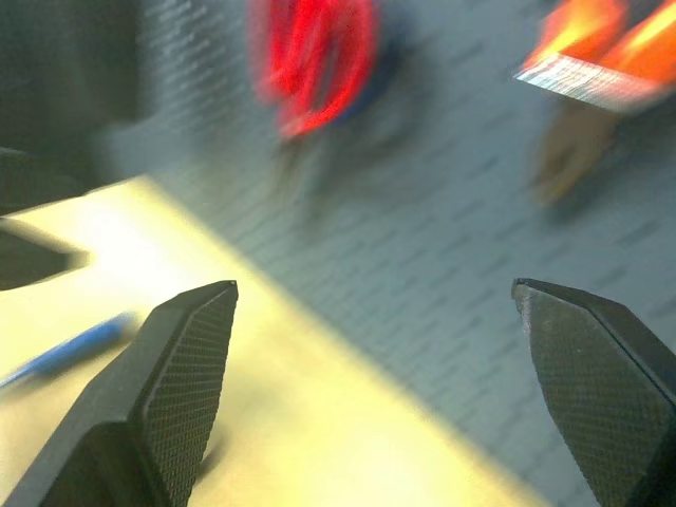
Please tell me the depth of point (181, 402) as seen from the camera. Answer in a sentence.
In camera coordinates, point (181, 402) has a depth of 0.070 metres.
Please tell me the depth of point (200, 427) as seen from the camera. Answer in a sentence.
In camera coordinates, point (200, 427) has a depth of 0.079 metres.
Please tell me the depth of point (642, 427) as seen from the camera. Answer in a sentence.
In camera coordinates, point (642, 427) has a depth of 0.063 metres.
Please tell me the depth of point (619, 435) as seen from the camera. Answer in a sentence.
In camera coordinates, point (619, 435) has a depth of 0.068 metres.
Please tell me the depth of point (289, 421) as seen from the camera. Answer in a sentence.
In camera coordinates, point (289, 421) has a depth of 0.324 metres.
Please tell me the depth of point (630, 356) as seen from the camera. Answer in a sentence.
In camera coordinates, point (630, 356) has a depth of 0.066 metres.
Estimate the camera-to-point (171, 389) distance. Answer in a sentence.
In camera coordinates, point (171, 389) has a depth of 0.067 metres.
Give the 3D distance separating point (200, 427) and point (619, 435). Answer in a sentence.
The actual distance between point (200, 427) and point (619, 435) is close to 0.074 metres.
